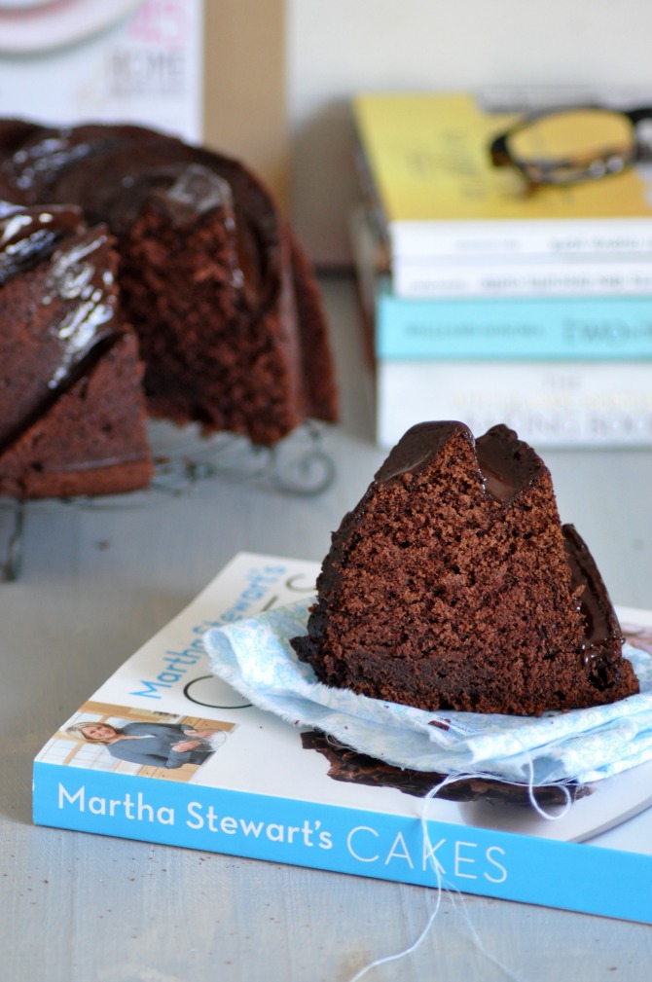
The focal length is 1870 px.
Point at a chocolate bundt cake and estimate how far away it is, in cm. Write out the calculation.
Position in the image: (465, 587)
Opposite edges: (347, 514), (631, 693)
Span in the image = sqrt((631 - 347)^2 + (693 - 514)^2) = 336 px
Real span ≈ 11.8 cm
Distance = focal length * real span / span in the image = 1870 * 11.8 / 336 = 65.7 cm
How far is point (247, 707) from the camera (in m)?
0.669
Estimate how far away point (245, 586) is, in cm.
77.9
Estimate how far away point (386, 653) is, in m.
0.662
